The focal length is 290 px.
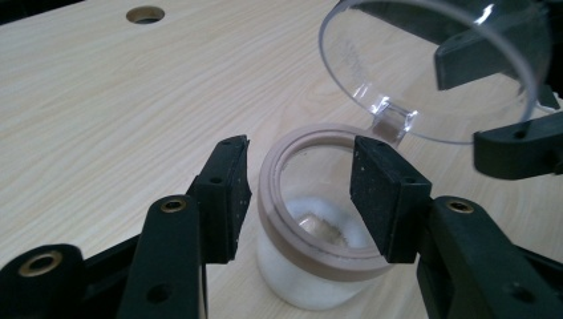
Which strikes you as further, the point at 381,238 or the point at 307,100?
the point at 307,100

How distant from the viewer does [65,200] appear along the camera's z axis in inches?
8.58

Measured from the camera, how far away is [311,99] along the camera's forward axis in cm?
31.0

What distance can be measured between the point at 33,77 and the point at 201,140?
7.68 inches

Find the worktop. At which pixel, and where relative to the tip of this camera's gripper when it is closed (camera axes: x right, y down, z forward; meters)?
[100, 100], offset (-0.189, -0.061, 0.172)

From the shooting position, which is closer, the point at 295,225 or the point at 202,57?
the point at 295,225

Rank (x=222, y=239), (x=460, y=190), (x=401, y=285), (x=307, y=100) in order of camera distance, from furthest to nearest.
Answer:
(x=307, y=100) > (x=460, y=190) > (x=401, y=285) > (x=222, y=239)

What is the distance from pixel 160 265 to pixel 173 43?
1.163ft

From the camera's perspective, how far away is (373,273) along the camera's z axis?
122mm

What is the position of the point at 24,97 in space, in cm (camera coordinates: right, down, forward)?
(-24.9, -6.0, 27.7)

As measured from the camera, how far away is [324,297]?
0.168 metres

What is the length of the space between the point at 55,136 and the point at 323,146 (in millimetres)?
241

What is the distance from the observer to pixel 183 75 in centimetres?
31.6

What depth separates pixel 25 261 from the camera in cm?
5.8

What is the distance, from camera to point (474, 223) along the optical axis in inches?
2.54

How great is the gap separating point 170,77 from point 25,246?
0.642ft

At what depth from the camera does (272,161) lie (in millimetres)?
143

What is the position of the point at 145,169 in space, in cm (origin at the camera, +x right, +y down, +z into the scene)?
(-11.4, 0.8, 24.0)
